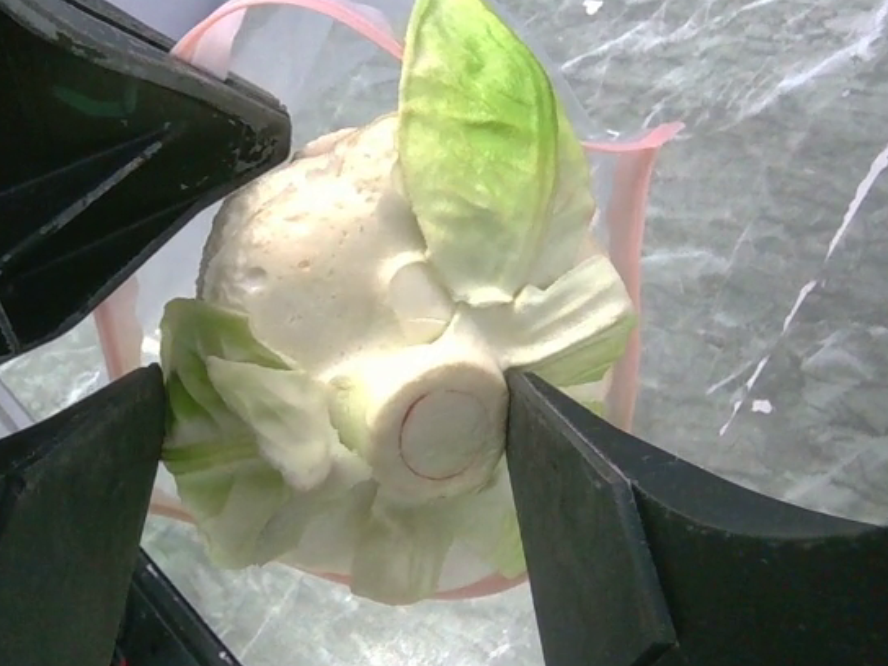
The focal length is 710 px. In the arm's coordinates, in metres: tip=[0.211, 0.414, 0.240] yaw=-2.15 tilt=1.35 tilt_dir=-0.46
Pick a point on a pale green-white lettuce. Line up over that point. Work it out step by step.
Pale green-white lettuce: pixel (361, 304)
Going straight down, the gripper lands at: (336, 387)
Gap right in the image ~ 0.013 m
Gap up in the image ~ 0.012 m
Image right, in the arm's axes = (cos(yaw), sin(yaw)) = (cos(-2.15), sin(-2.15)) = (-0.547, -0.837)
Image up, in the arm's axes = (-sin(yaw), cos(yaw)) = (0.837, -0.547)
Move = gap right * image right + gap up * image up = 0.013 * (-0.547, -0.837) + 0.012 * (0.837, -0.547) = (0.003, -0.017) m
Goal = tip + move = (0.211, 0.414) + (0.003, -0.017) = (0.214, 0.397) m
Distance to move = sqrt(0.003**2 + (-0.017)**2) = 0.017 m
Already lined up (within 0.02 m)? 0.017 < 0.02, so yes
